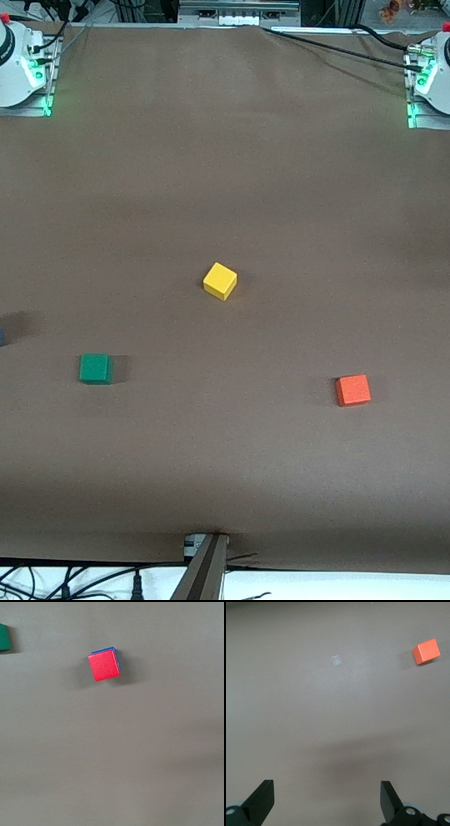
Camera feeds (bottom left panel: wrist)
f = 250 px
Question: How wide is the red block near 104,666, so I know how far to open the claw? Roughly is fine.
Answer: 6 centimetres

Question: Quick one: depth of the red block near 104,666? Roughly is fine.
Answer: 49 centimetres

